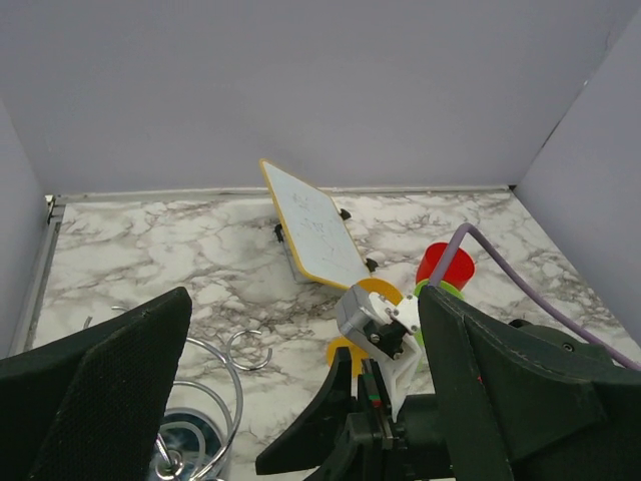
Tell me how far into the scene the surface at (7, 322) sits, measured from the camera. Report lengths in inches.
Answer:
23.2
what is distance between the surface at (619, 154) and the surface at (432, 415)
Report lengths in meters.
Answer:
0.899
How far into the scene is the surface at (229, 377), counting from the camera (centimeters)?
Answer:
60.1
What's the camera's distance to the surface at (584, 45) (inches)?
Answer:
33.3
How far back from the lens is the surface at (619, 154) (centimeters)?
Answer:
86.3
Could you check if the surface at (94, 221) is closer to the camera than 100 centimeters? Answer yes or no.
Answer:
yes
